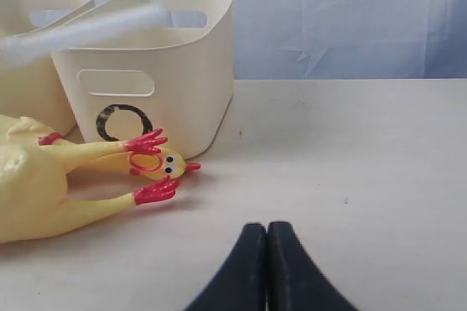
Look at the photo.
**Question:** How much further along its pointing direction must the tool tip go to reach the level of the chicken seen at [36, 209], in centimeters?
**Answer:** 22

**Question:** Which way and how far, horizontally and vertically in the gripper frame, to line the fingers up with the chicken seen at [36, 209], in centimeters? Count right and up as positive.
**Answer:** [-19, -11]

